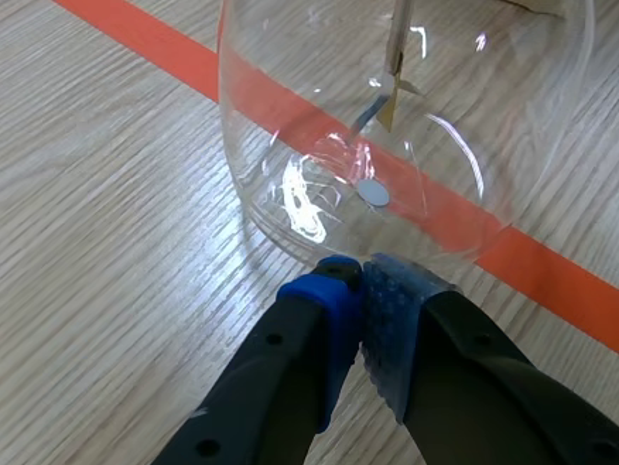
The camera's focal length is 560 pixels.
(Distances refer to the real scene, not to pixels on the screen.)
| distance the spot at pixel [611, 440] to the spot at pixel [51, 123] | 20.2 cm. |
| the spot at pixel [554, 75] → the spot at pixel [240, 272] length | 14.6 cm. |
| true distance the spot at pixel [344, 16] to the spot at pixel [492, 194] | 10.6 cm. |
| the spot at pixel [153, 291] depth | 16.8 cm. |
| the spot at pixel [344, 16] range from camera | 23.8 cm. |
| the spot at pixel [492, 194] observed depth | 18.5 cm. |
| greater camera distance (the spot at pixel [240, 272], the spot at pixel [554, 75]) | The spot at pixel [554, 75]. |
